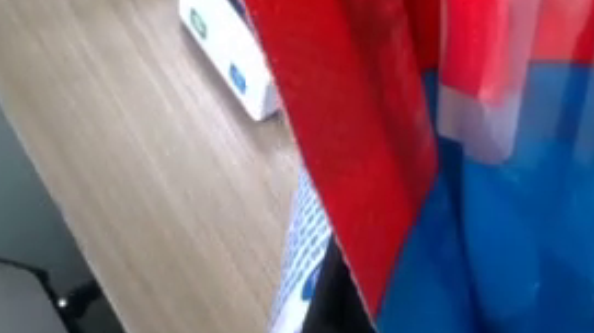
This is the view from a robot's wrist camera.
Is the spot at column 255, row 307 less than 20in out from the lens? Yes
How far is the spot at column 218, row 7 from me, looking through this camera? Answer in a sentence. The picture puts the spot at column 218, row 7 at a depth of 16.3in.
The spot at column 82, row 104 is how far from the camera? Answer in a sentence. The distance from the camera to the spot at column 82, row 104 is 17.5in.
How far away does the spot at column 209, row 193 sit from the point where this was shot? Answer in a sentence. Measured from the camera, the spot at column 209, row 193 is 17.0in away.
